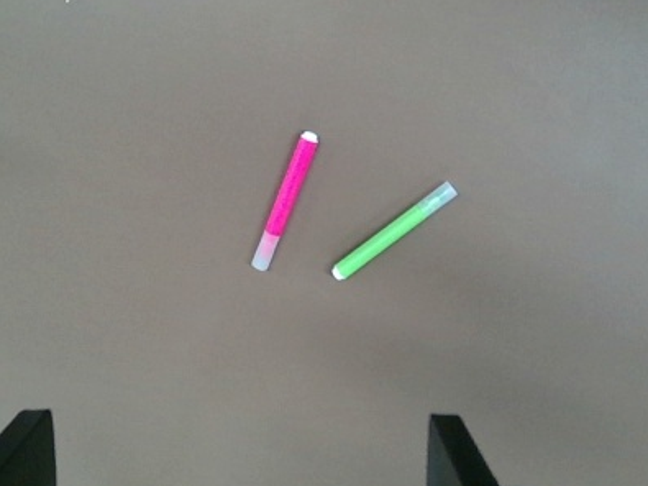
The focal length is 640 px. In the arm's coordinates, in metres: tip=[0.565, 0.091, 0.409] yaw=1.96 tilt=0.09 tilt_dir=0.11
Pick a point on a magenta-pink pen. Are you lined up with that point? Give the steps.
Magenta-pink pen: pixel (304, 155)
Spot straight below the gripper: (286, 171)
Error right in the picture: about 0.016 m
Error up in the picture: about 0.014 m
Picture right, in the arm's axes = (cos(yaw), sin(yaw)) = (cos(1.96), sin(1.96)) = (-0.379, 0.925)
Picture up, in the arm's axes = (-sin(yaw), cos(yaw)) = (-0.925, -0.379)
Move = error right * picture right + error up * picture up = 0.016 * (-0.379, 0.925) + 0.014 * (-0.925, -0.379) = (-0.019, 0.009) m
New position = tip + move = (0.565, 0.091) + (-0.019, 0.009) = (0.546, 0.100) m
Distance to move = sqrt((-0.019)^2 + 0.009^2) = 0.021 m
Lined up (within 0.02 m)? 0.021 >= 0.02, so no
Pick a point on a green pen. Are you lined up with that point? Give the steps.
Green pen: pixel (412, 219)
Spot straight below the gripper: (286, 171)
Error right in the picture: about 0.112 m
Error up in the picture: about -0.044 m
Picture right, in the arm's axes = (cos(yaw), sin(yaw)) = (cos(1.96), sin(1.96)) = (-0.379, 0.925)
Picture up, in the arm's axes = (-sin(yaw), cos(yaw)) = (-0.925, -0.379)
Move = error right * picture right + error up * picture up = 0.112 * (-0.379, 0.925) + (-0.044) * (-0.925, -0.379) = (-0.002, 0.120) m
New position = tip + move = (0.565, 0.091) + (-0.002, 0.120) = (0.563, 0.211) m
Distance to move = sqrt((-0.002)^2 + 0.120^2) = 0.120 m
Lined up (within 0.02 m)? 0.120 >= 0.02, so no
